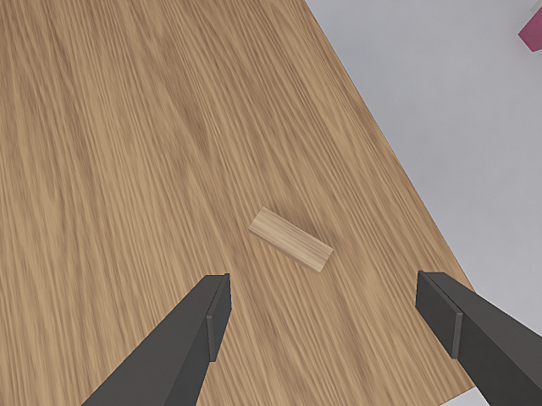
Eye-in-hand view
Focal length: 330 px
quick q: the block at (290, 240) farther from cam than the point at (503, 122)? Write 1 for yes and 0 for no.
0
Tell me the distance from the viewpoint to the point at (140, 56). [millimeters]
550mm.
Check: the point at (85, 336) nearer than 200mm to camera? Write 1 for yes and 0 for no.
0
